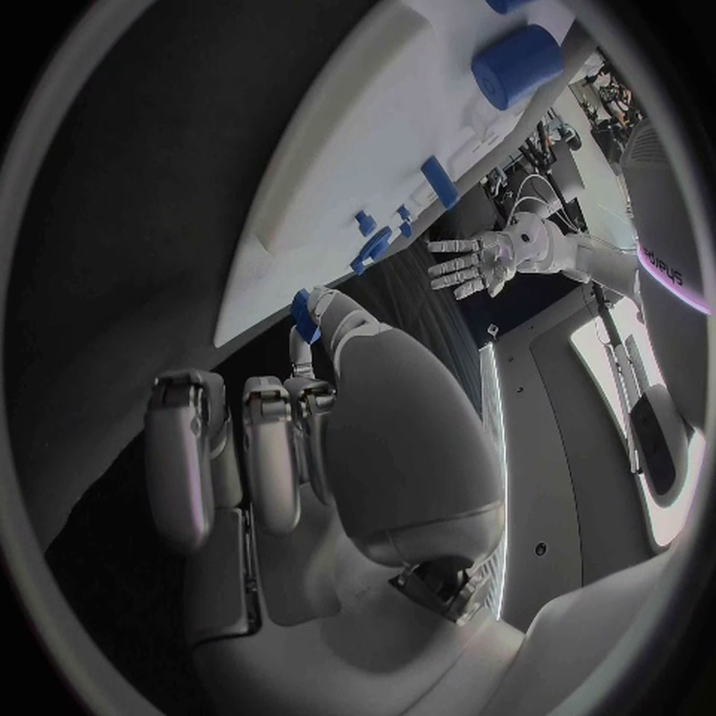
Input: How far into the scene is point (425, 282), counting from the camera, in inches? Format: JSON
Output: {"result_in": 69.5}
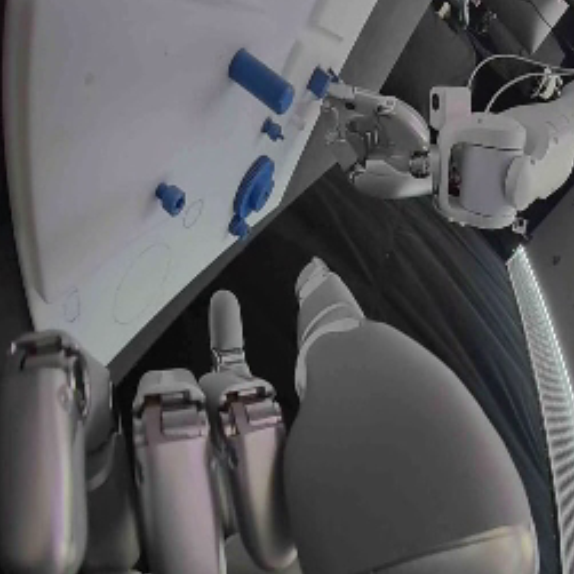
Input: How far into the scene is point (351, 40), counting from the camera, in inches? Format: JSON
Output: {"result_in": 12.9}
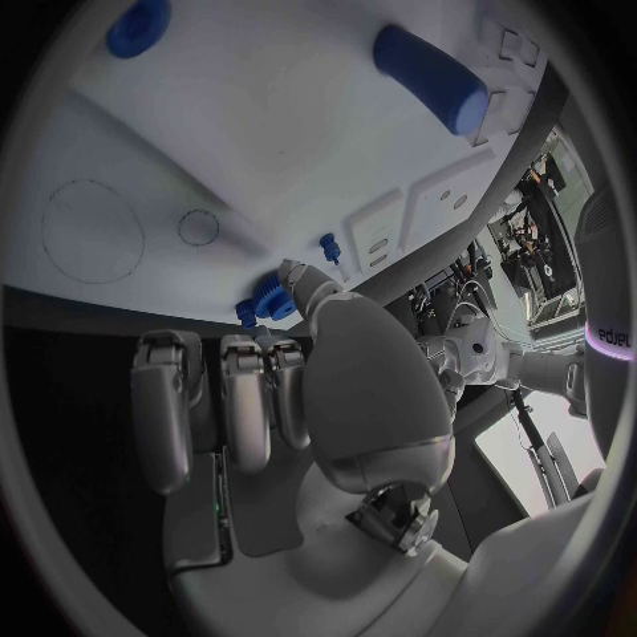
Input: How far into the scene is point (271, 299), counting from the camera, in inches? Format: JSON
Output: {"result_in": 6.4}
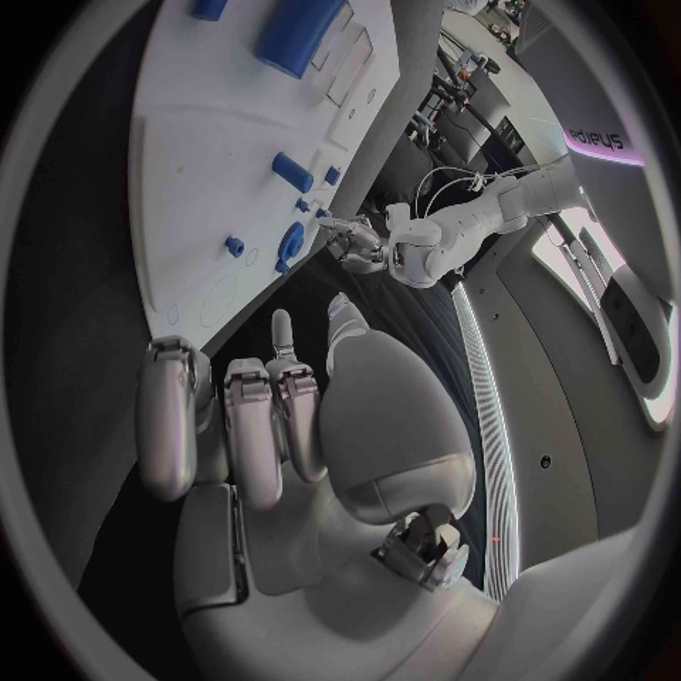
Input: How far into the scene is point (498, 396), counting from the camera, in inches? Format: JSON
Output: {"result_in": 47.8}
